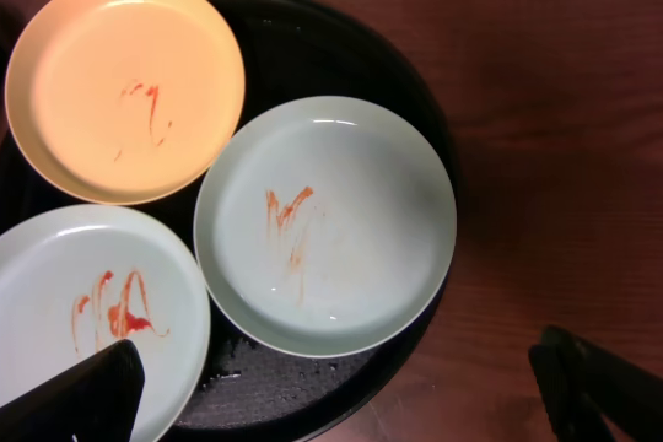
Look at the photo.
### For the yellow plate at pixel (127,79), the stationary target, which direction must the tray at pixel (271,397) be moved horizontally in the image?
left

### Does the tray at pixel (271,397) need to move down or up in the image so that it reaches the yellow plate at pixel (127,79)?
up

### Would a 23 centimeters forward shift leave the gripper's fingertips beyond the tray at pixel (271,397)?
yes

